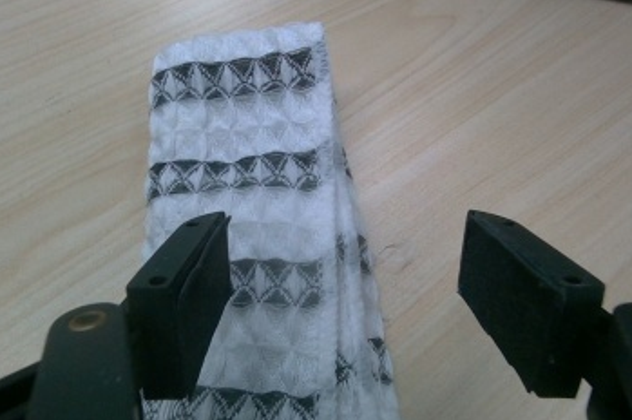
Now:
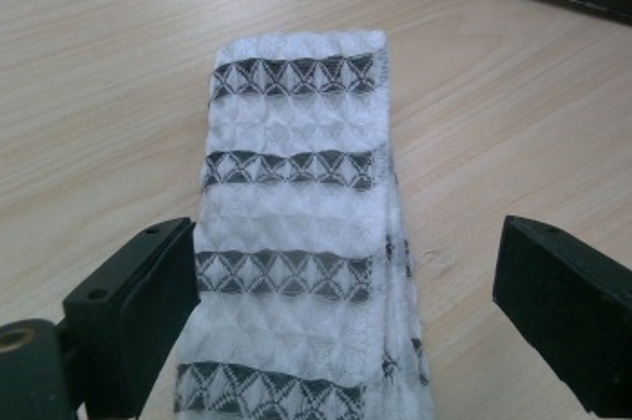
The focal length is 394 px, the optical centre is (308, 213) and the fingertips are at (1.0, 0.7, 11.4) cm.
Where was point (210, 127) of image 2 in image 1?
[152, 138]
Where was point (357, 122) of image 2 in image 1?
[300, 119]
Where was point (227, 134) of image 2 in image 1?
[167, 144]
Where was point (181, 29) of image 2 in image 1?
[124, 36]
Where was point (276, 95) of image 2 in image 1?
[216, 98]
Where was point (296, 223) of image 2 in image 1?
[242, 231]
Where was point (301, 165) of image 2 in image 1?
[246, 169]
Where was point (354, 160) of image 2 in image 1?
[298, 159]
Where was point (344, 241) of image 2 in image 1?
[292, 245]
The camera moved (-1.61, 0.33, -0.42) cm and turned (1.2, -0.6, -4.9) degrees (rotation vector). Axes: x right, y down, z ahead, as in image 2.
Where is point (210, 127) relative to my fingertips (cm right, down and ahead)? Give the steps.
Same point in image 1: (152, 138)
Lens distortion: small
Without the rotation = (152, 138) rotated by (-1.2, 0.6, 4.9) degrees = (164, 134)
Parallax in x = 164 - 210 = -46 px
Pixels from centre = 164 - 308 = -144 px
Depth = (focal length * move right - pixels from centre * move ahead) / parallax = (394 * (-1.61) - (-144) * (-0.42)) / (-46) = (-634.34 - 60.48) / (-46) = -694.82 / (-46) = 15.1 cm
Right of the camera = (x - centre x) * depth / focal length = (210 - 308) * 15.1 / 394 = -3.8 cm
Down from the camera = (y - centre y) * depth / focal length = (127 - 213) * 15.1 / 394 = -3.3 cm
Offset = (right, down, depth) - fingertips = (-3.8, -3.3, 15.1) - (1.0, 0.7, 11.4) = (-4.8, -4.0, 3.7) cm
Between the fingers? no
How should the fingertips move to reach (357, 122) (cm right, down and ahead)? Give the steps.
Same point in image 1: (300, 119)
Lens distortion: small
Without the rotation = (300, 119) rotated by (-1.2, 0.6, 4.9) degrees = (312, 128)
Parallax in x = 312 - 357 = -45 px
Pixels from centre = 312 - 308 = 4 px
Depth = (focal length * move right - pixels from centre * move ahead) / parallax = (394 * (-1.61) - 4 * (-0.42)) / (-45) = (-634.34 - (-1.68)) / (-45) = -632.66 / (-45) = 14.1 cm
Right of the camera = (x - centre x) * depth / focal length = (357 - 308) * 14.1 / 394 = 1.8 cm
Down from the camera = (y - centre y) * depth / focal length = (122 - 213) * 14.1 / 394 = -3.3 cm
Offset = (right, down, depth) - fingertips = (1.8, -3.3, 14.1) - (1.0, 0.7, 11.4) = (0.8, -4.0, 2.7) cm
Between the fingers? no
